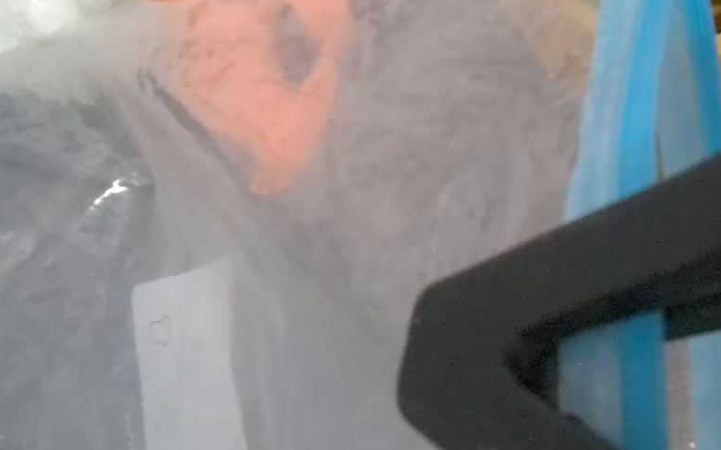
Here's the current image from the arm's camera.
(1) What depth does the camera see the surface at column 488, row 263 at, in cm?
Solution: 6.2
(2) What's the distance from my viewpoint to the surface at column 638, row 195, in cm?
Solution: 5.3
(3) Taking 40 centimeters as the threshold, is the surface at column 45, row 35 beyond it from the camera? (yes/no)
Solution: No
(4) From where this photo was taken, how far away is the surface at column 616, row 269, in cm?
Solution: 5.2
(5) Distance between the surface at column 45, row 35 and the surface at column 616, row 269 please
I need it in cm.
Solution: 19.6
